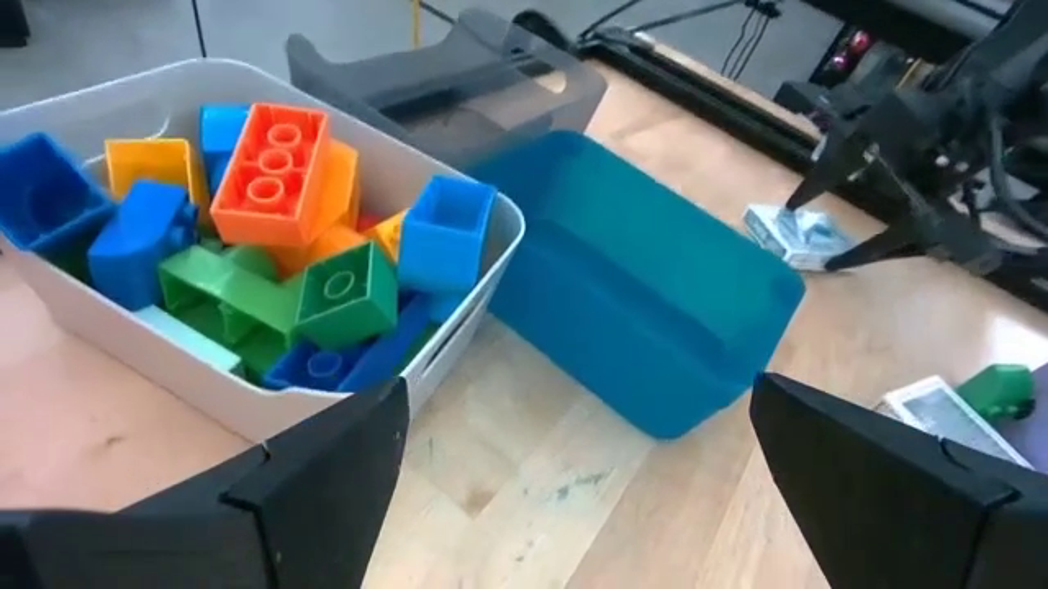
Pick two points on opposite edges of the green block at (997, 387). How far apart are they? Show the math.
True size ≈ 4.0 cm
Edges: (984, 368), (1019, 418)
Size in the image = √((1019 − 984)² + (418 − 368)²) = 61 px
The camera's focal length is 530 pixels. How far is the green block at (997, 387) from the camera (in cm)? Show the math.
Depth = focal length × true size ÷ size in the image = 530 × 4.0 ÷ 61 = 34.8 cm
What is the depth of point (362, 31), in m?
2.474
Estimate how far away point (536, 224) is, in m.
0.385
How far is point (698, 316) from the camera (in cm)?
35.7
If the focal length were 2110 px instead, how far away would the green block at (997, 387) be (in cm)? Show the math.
Depth = focal length × true size ÷ size in the image = 2110 × 4.0 ÷ 61 = 138.4 cm
